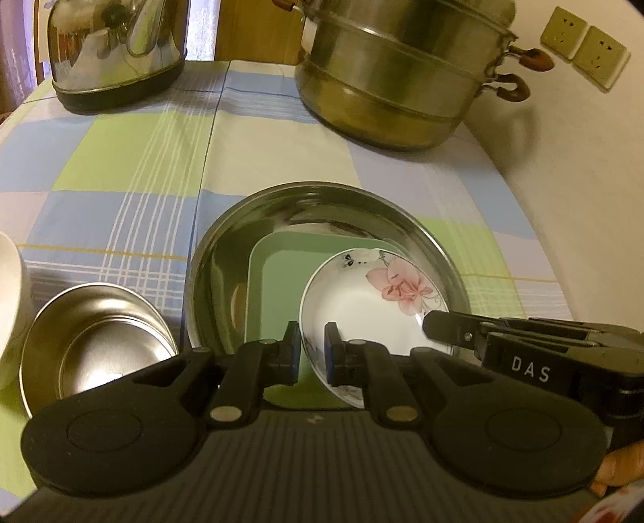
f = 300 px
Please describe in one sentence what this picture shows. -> A black gripper reaches over a table with a checked covering, on which metal cookware, a green square dish and a white plate with a pink flower are arranged.
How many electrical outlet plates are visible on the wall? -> Two
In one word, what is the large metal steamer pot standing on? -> Tablecloth
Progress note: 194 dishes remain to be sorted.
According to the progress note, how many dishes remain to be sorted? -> 194 dishes
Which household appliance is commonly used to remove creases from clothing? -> An iron
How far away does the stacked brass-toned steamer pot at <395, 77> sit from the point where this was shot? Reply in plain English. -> Seen from the camera, the stacked brass-toned steamer pot at <395, 77> lies at a depth of 27.8 cm.
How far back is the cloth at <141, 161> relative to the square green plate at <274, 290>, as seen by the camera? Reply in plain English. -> The front-to-back separation from the square green plate at <274, 290> back to the cloth at <141, 161> is 5.0 cm.
